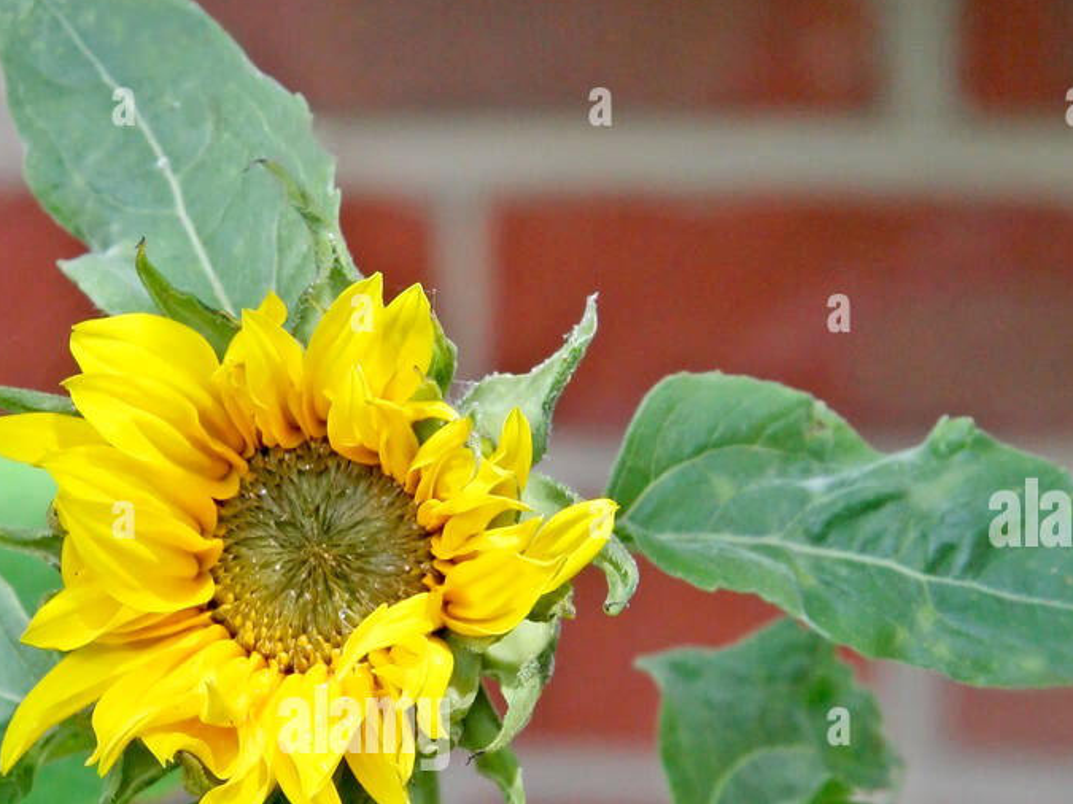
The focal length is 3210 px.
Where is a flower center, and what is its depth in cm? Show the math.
Pixel: (313, 553)
Opposite edges: (236, 639), (388, 474)
Apparent span = sqrt((388 - 236)^2 + (639 - 474)^2) = 224 px
True span: about 3.6 cm
Distance from the camera = focal length * true span / apparent span = 3210 * 3.6 / 224 = 51.6 cm
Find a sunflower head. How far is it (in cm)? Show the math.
Pixel: (280, 553)
Opposite edges: (37, 610), (612, 506)
Apparent span = sqrt((612 - 37)^2 + (610 - 506)^2) = 584 px
True span: about 9.0 cm
Distance from the camera = focal length * true span / apparent span = 3210 * 9.0 / 584 = 49.5 cm
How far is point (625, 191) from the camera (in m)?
0.870
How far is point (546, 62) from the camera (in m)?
0.870
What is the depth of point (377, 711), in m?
0.482
